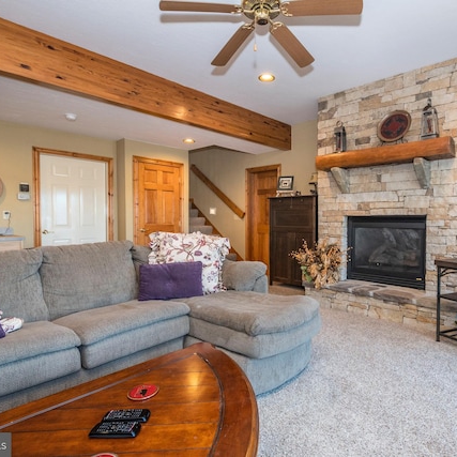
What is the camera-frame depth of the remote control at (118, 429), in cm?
102.0
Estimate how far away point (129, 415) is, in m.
1.096
